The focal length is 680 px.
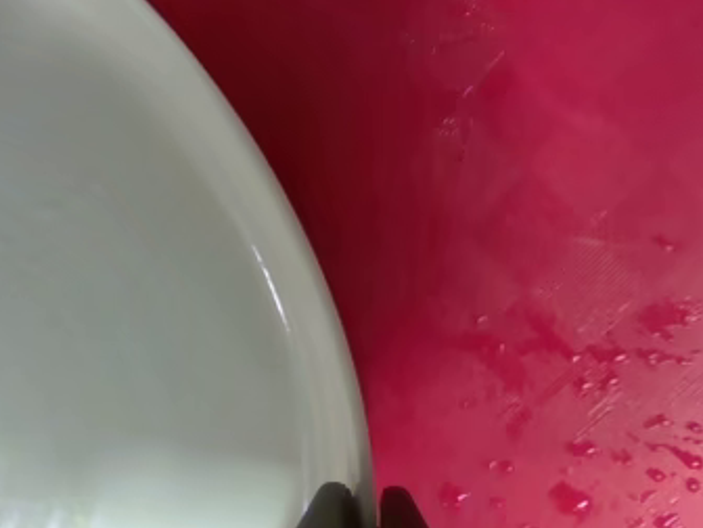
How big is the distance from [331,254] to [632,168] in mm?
44

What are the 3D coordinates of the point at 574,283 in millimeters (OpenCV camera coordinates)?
(32, 3, 96)

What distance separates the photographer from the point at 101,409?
12.1 centimetres

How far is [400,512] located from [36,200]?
0.078 metres

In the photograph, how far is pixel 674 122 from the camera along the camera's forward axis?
90 mm

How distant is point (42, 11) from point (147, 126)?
2.3cm

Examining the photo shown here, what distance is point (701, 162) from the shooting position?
90mm

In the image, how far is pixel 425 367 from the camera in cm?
10.3

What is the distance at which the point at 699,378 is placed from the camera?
9.6cm

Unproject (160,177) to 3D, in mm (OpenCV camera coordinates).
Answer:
(-30, -14, 108)

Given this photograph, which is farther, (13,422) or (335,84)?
(13,422)

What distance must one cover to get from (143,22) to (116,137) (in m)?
0.018

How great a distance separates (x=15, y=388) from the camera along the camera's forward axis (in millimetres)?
123

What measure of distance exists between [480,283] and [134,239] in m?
0.056

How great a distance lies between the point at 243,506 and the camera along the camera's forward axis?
119 millimetres

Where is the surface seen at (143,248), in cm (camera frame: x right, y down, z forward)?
(-3.4, -0.3, 11.2)

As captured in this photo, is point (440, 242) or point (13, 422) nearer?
point (440, 242)

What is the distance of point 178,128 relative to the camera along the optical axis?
0.344 ft

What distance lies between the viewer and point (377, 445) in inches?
4.25

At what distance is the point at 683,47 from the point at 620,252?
28 millimetres
